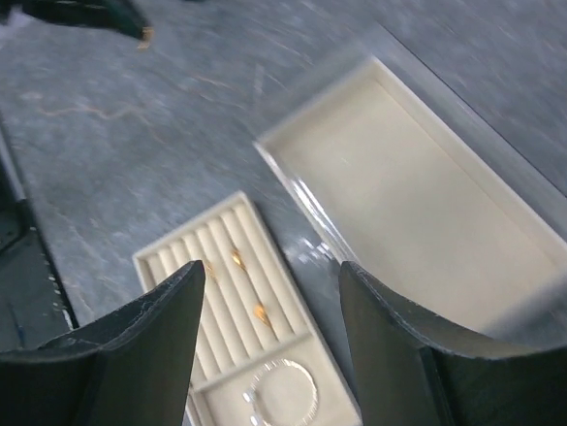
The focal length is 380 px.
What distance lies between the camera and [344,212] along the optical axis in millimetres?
327

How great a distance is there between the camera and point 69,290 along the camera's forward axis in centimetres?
42.2

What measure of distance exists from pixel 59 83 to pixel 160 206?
0.884ft

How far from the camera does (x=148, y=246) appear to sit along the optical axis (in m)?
0.383

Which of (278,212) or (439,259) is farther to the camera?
(278,212)

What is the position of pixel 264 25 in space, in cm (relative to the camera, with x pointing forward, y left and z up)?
(46.7, 2.4, 23.0)

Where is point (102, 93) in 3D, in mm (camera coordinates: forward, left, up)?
(501, 242, 159)

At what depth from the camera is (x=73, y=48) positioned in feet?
1.783

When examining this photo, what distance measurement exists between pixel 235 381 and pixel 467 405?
12.72 inches

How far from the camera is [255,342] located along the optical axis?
341 millimetres

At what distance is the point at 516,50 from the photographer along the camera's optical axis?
1.242 ft

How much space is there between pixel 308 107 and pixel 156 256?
21.3 centimetres

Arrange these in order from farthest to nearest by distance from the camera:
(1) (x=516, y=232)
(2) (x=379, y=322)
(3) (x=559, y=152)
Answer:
(3) (x=559, y=152) → (1) (x=516, y=232) → (2) (x=379, y=322)

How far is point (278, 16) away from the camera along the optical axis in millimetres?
466

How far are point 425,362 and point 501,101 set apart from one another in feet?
1.236

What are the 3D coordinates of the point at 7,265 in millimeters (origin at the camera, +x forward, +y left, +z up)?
(449, 336, -64)

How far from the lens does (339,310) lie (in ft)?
1.133

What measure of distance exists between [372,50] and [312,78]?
0.234 ft

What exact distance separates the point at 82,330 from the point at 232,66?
1.408ft

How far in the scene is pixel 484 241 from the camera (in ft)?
0.960

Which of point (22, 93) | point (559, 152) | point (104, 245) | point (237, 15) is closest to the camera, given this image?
point (559, 152)

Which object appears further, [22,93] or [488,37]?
[22,93]

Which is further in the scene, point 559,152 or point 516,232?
point 559,152
